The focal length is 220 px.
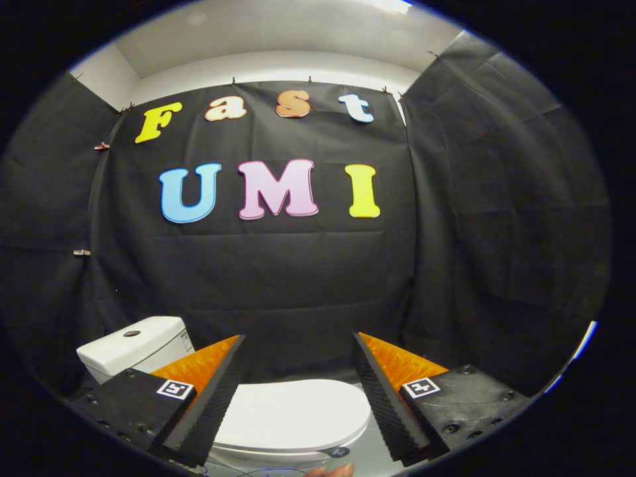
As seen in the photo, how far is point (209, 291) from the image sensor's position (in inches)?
34.55

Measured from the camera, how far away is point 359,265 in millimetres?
1022

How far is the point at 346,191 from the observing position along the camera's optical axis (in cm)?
104.8

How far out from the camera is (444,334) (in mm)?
851

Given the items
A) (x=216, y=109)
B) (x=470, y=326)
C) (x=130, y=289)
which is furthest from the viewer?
(x=216, y=109)

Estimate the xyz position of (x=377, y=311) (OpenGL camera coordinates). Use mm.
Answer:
(317, -431, -1040)

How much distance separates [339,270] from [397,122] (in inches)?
45.16

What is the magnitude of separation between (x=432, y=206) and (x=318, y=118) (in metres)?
0.840

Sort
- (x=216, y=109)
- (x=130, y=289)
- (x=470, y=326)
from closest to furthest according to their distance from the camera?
(x=470, y=326)
(x=130, y=289)
(x=216, y=109)

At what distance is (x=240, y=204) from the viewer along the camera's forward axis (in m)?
0.944

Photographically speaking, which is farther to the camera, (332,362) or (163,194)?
(332,362)

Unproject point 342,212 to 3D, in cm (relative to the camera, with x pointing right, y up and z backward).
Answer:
(12.0, 14.4, -103.0)

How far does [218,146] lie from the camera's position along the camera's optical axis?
972 mm

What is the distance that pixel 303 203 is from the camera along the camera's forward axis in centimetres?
99.6

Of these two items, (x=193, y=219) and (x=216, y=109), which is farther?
(x=216, y=109)

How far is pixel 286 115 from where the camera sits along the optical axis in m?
1.062

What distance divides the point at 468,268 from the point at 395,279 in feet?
1.314

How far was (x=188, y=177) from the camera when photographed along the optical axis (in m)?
0.916

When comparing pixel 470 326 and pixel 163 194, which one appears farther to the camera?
pixel 163 194

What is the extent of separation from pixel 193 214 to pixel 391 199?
3.272ft

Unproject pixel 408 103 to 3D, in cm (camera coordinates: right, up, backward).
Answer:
(63.2, 105.4, -109.5)

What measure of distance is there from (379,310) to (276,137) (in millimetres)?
1177

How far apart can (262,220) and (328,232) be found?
1.014 ft
